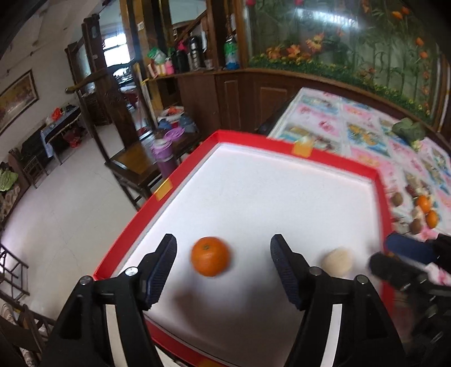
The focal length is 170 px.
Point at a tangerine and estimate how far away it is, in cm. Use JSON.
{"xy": [210, 255], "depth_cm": 12.4}
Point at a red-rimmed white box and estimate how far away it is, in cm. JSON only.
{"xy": [241, 189], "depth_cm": 21.1}
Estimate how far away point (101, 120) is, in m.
2.978
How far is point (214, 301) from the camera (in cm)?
12.5
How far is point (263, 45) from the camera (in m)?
1.022
